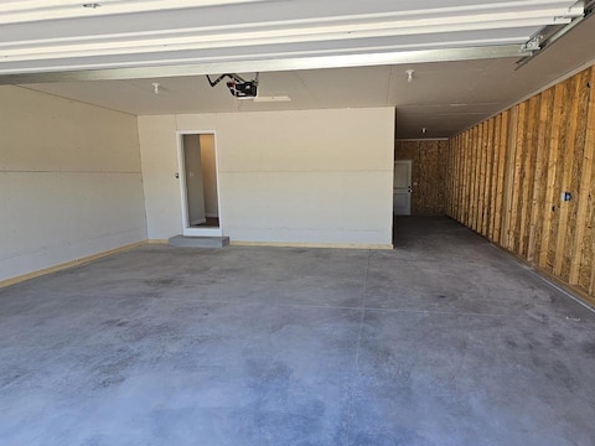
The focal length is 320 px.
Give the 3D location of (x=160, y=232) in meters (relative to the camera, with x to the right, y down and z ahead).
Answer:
(-2.89, 0.20, 7.29)

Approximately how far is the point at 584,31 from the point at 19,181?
6791mm

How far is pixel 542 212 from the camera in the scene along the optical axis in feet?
14.3

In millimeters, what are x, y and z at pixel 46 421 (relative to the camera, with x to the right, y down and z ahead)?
(-1415, 1135, 2001)

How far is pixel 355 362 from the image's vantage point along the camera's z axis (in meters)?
2.40

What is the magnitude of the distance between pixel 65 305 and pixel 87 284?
771 millimetres

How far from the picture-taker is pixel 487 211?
671 centimetres

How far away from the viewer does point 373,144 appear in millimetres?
6004

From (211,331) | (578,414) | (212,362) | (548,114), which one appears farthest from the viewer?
(548,114)

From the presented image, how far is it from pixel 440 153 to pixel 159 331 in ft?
32.7

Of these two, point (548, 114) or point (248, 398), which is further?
point (548, 114)

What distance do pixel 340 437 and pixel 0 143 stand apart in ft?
17.9

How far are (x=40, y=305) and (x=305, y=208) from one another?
416 cm

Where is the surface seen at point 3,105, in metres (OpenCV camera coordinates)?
(-3.79, -1.53, 4.62)

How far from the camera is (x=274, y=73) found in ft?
13.3

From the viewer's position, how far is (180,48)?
2.38m

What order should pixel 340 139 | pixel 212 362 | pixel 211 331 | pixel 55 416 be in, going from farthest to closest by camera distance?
pixel 340 139 → pixel 211 331 → pixel 212 362 → pixel 55 416

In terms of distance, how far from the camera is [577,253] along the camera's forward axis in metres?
3.45

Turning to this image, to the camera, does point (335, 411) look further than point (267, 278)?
No

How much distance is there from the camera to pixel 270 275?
15.4ft

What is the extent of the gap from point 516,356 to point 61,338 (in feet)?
12.4

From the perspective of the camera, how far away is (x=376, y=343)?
2644 mm

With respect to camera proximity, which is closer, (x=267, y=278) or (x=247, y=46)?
(x=247, y=46)
